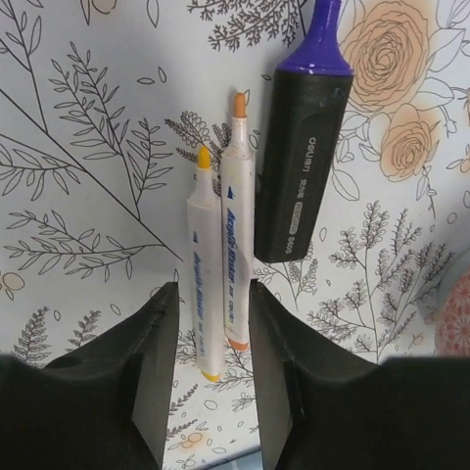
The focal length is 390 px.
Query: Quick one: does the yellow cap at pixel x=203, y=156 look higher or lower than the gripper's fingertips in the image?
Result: Higher
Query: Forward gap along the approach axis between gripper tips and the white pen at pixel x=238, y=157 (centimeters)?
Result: 3 cm
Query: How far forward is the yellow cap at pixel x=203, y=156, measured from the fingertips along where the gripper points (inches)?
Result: 1 in
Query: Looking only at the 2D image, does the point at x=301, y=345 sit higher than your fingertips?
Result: No
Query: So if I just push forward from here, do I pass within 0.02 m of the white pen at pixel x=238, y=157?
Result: No
